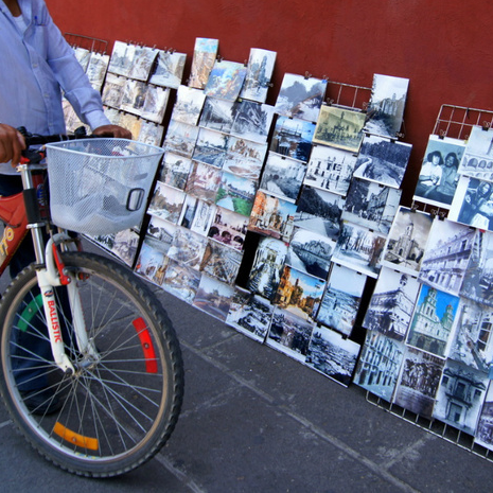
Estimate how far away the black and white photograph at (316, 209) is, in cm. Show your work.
Edges: (297, 204), (340, 219)
Physical size ≈ 21.7 cm
Size in the image = sqrt((340 - 297)^2 + (219 - 204)^2) = 46 px
Focal length ≈ 620 px
Distance from the camera = focal length * physical size / size in the image = 620 * 21.7 / 46 = 292.5 cm
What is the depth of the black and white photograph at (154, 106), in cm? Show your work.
Edges: (159, 86), (151, 120)
Physical size ≈ 21.7 cm
Size in the image = sqrt((159 - 151)^2 + (120 - 86)^2) = 35 px
Distance from the camera = focal length * physical size / size in the image = 620 * 21.7 / 35 = 384.4 cm
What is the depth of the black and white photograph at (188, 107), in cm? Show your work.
Edges: (192, 88), (183, 123)
Physical size ≈ 20.7 cm
Size in the image = sqrt((192 - 183)^2 + (123 - 88)^2) = 36 px
Distance from the camera = focal length * physical size / size in the image = 620 * 20.7 / 36 = 356.5 cm
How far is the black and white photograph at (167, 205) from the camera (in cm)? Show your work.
Edges: (152, 197), (182, 208)
Physical size ≈ 18.5 cm
Size in the image = sqrt((182 - 152)^2 + (208 - 197)^2) = 32 px
Distance from the camera = focal length * physical size / size in the image = 620 * 18.5 / 32 = 358.4 cm
